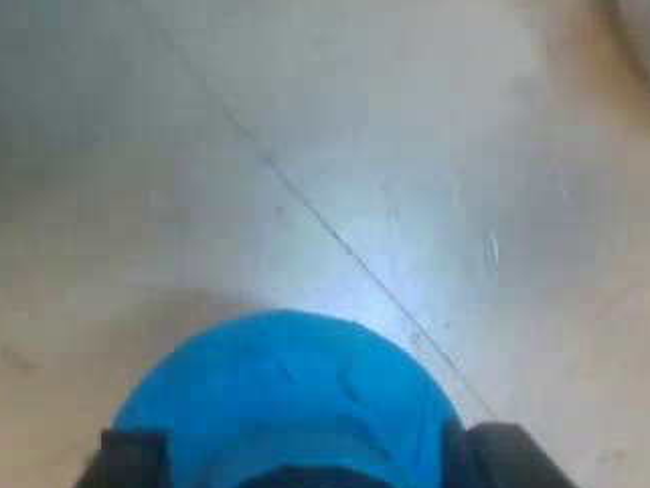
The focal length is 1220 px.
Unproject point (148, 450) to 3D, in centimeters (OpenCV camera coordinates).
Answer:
(-1.6, 1.9, 11.1)

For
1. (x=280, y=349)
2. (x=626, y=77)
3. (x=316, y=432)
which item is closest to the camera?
(x=316, y=432)

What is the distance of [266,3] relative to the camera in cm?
20.0

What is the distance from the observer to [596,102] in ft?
0.690

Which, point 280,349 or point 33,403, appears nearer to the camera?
point 280,349

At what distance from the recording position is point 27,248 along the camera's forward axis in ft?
0.624

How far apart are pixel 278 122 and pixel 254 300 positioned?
0.029 meters

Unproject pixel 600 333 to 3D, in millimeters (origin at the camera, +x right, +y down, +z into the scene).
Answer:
(46, 15, 208)

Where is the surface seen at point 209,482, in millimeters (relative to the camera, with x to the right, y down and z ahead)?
(-11, 22, 112)

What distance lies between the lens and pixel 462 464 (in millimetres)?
108

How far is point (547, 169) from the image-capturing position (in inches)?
8.19

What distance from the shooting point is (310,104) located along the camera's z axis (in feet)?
0.658

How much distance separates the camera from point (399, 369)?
5.95 inches

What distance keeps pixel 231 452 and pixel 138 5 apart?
98 mm

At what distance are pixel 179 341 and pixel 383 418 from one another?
65 mm

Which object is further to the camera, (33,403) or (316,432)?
(33,403)

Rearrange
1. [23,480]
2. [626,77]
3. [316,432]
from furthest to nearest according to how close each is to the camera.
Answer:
1. [626,77]
2. [23,480]
3. [316,432]

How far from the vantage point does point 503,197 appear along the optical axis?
0.676ft

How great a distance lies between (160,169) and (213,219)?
0.012m

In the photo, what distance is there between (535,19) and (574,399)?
0.064 m

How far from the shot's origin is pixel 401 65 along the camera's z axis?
204 mm

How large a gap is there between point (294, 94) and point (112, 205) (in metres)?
0.035

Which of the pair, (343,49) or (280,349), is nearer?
(280,349)
